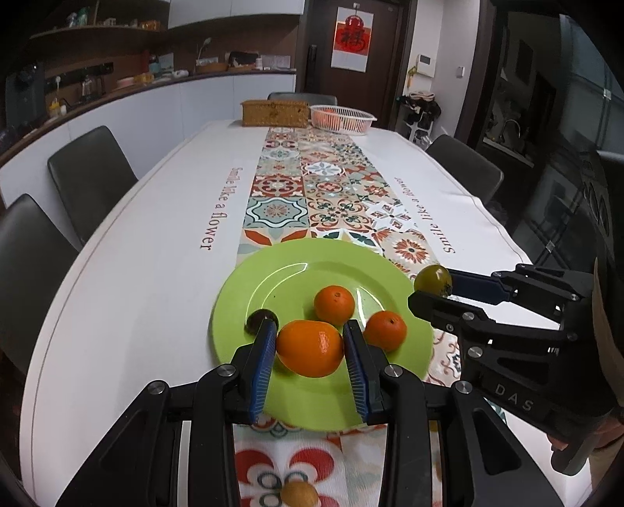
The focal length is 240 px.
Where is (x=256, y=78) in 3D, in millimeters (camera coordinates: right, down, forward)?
(-380, -1347, 1318)

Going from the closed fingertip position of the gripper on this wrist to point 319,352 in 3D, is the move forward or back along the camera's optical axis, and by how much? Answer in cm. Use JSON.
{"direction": "back", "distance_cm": 2.3}

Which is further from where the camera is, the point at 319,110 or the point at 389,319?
the point at 319,110

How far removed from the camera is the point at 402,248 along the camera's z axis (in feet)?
1.108

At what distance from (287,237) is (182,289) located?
15.7 cm

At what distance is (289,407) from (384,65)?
254.2 centimetres

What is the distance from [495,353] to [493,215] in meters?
2.234

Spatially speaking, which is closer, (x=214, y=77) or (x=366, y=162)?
(x=366, y=162)

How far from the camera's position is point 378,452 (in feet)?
0.489

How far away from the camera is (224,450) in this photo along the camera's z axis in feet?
0.148

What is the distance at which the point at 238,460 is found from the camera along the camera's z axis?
0.449 feet

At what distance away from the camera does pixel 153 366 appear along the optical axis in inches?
7.13

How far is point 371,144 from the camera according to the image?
2.381 feet

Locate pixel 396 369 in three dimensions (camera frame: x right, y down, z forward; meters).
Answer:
(0.032, 0.039, 0.079)

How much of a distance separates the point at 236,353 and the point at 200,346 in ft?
0.453

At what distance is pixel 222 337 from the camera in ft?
0.641

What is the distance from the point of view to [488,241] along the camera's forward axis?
391 mm

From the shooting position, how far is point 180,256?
286 mm

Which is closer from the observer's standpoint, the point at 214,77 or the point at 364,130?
the point at 364,130

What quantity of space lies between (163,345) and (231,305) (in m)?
0.084

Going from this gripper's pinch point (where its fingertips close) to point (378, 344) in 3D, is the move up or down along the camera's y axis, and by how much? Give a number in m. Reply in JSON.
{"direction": "down", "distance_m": 0.036}

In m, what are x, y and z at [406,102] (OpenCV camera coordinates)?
(0.841, -1.399, 1.597)

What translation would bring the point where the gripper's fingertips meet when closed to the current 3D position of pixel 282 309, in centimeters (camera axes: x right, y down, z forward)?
(-2.7, 1.1, 10.8)

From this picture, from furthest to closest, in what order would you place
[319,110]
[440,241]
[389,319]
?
1. [319,110]
2. [440,241]
3. [389,319]

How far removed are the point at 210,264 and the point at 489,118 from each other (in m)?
2.105

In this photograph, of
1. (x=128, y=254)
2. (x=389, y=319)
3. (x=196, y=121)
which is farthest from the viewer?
(x=196, y=121)

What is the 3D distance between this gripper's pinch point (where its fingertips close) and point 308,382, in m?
0.087
